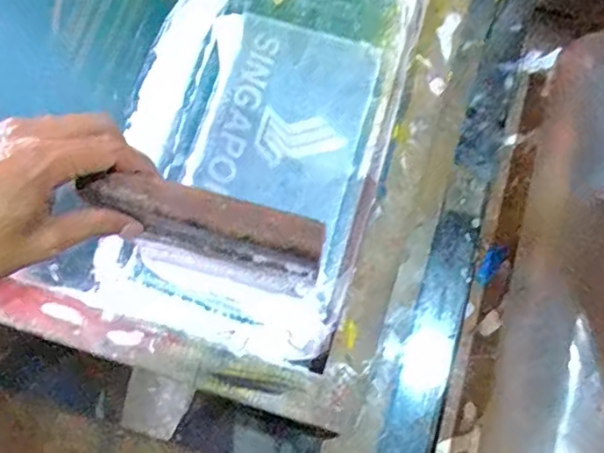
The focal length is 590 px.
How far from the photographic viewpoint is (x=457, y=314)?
435mm

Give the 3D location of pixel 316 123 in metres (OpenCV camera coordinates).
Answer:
(0.012, -0.081, 0.470)

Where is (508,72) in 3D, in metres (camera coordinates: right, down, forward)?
(0.169, -0.126, 0.486)

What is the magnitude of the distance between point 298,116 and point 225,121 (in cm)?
5.8

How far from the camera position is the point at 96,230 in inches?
13.54

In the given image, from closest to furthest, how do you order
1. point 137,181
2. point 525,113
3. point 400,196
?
point 137,181 < point 400,196 < point 525,113

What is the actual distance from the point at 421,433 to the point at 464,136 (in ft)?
0.752

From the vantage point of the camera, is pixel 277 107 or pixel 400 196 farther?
pixel 277 107

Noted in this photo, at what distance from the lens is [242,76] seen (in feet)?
1.576

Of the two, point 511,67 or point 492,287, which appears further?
point 511,67

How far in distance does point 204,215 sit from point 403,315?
0.587ft

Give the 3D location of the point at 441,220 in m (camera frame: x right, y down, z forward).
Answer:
(0.107, -0.005, 0.455)

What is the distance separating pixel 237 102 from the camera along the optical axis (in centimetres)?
47.5

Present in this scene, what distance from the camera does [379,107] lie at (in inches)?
18.60

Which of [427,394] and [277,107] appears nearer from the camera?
[427,394]

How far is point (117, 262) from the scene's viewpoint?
0.438 meters

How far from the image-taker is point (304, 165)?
46.2 centimetres

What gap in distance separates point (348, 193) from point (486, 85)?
149 millimetres

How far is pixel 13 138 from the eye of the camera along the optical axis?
29.6 centimetres

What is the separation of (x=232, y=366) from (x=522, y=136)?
0.286m

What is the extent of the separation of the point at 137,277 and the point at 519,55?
35.4 centimetres

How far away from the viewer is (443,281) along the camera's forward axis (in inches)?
17.39

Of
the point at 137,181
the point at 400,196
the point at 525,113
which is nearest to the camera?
the point at 137,181
